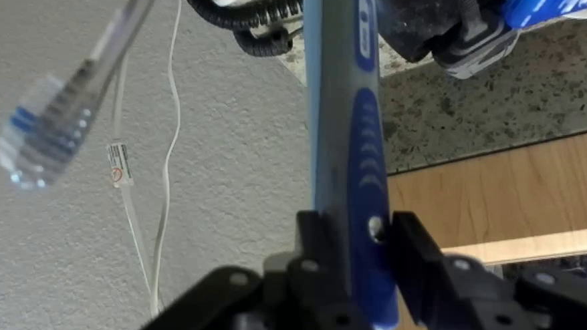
Q1. Which object lies further away from the lens, the spot at (x=75, y=288) or the spot at (x=515, y=31)?
A1. The spot at (x=75, y=288)

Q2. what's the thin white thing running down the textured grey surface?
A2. a thin white cord

Q3. Give me the depth of the spot at (x=345, y=81). No need to be exact.
A3. 17 centimetres

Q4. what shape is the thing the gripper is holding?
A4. it's long, narrow and fairly straight.

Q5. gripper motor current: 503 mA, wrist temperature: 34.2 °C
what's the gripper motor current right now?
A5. the gripper motor current is 503 mA.

Q6. Guess how far the spot at (x=76, y=214) is from the lens. No need to be exact.
A6. 53 centimetres

Q7. How far away from the viewer does the spot at (x=136, y=16) sit? No need to be exact.
A7. 12 centimetres

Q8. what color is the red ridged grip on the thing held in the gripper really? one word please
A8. blue

